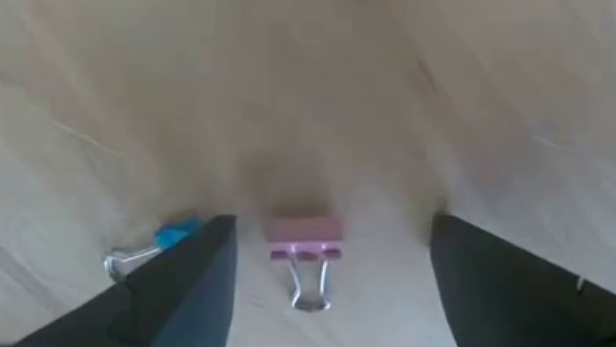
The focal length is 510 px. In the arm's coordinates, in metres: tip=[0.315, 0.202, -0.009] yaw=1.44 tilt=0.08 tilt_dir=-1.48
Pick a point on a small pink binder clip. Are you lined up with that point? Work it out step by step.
Small pink binder clip: at (301, 252)
Going straight down, the gripper lands at: (350, 238)
Gap right in the picture ≈ -0.010 m
Gap up in the picture ≈ 0.000 m
Picture right, in the arm's axes = (cos(yaw), sin(yaw)) = (cos(1.44), sin(1.44)) = (0.130, 0.991)
Picture up, in the arm's axes = (-sin(yaw), cos(yaw)) = (-0.991, 0.130)
Move = gap right · picture right + gap up · picture up = -0.010 · (0.130, 0.991) + 0.000 · (-0.991, 0.130) = (-0.001, -0.010) m
New position = tip + move = (0.315, 0.202) + (-0.001, -0.010) = (0.314, 0.192) m
Distance to move = √((-0.001)² + (-0.010)²) = 0.010 m
Lined up (within 0.02 m)? 0.010 < 0.02, so yes
